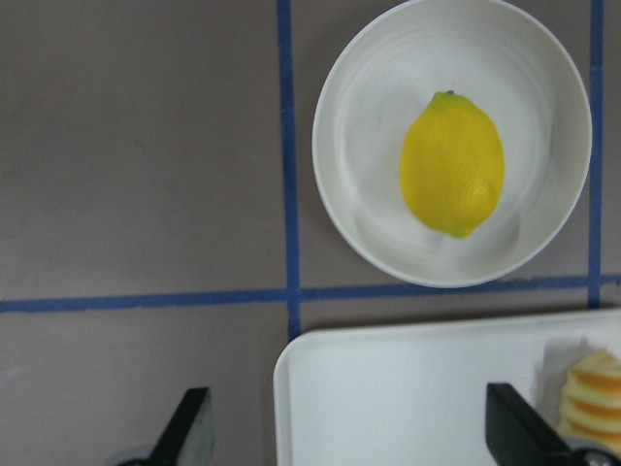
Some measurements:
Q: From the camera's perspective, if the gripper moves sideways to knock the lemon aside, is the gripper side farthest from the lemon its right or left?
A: left
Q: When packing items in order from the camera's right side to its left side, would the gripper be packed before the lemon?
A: no
